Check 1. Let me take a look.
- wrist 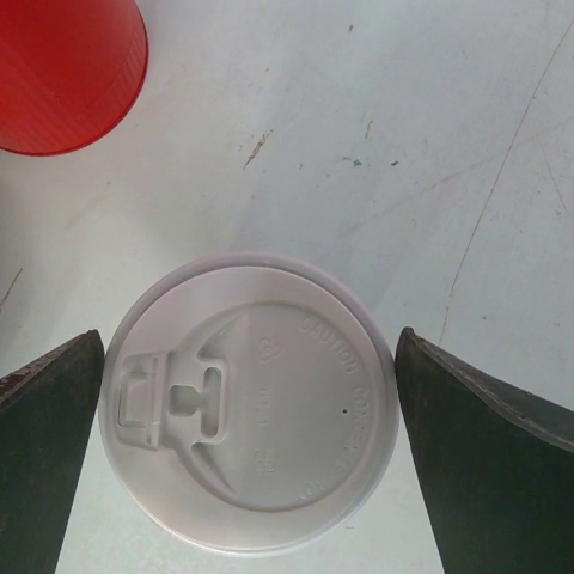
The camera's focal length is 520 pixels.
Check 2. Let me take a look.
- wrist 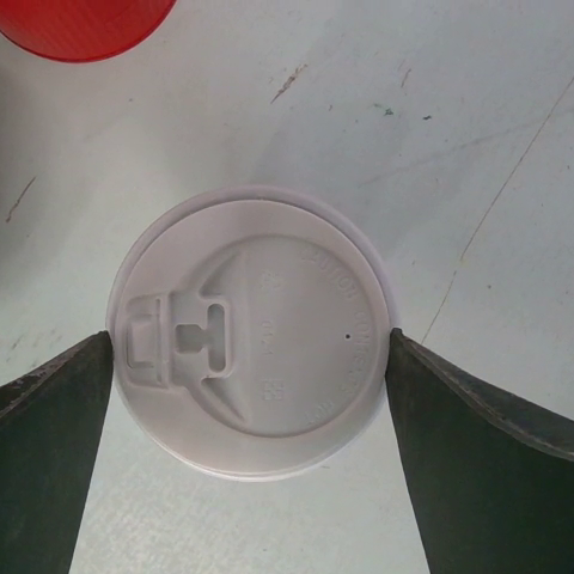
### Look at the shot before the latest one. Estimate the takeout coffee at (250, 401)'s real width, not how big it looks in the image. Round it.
To fit around the takeout coffee at (250, 401), the fingers should spread 8 centimetres.

